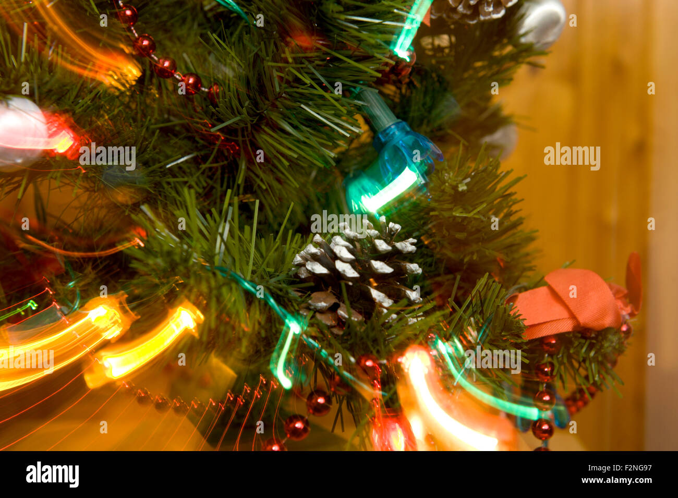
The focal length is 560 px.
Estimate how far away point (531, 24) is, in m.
0.275
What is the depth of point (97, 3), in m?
0.233
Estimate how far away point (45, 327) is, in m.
0.233
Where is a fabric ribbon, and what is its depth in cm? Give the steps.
Position in the image: (580, 301)
Edges: (519, 313), (641, 289)
Apparent size = sqrt((641 - 519)**2 + (313 - 289)**2) = 124 px
Real size ~ 5.2 cm
Distance from the camera = focal length * real size / apparent size = 560 * 5.2 / 124 = 23.5 cm
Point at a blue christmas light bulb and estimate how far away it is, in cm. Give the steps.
Position in the image: (391, 160)
Edges: (380, 215), (397, 119)
Apparent size = sqrt((397 - 380)**2 + (215 - 119)**2) = 97 px
Real size ~ 4.2 cm
Distance from the camera = focal length * real size / apparent size = 560 * 4.2 / 97 = 24.2 cm
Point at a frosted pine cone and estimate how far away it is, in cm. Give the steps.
Position in the image: (358, 274)
Edges: (302, 306), (415, 251)
Apparent size = sqrt((415 - 302)**2 + (306 - 251)**2) = 126 px
Real size ~ 4.8 cm
Distance from the camera = focal length * real size / apparent size = 560 * 4.8 / 126 = 21.3 cm
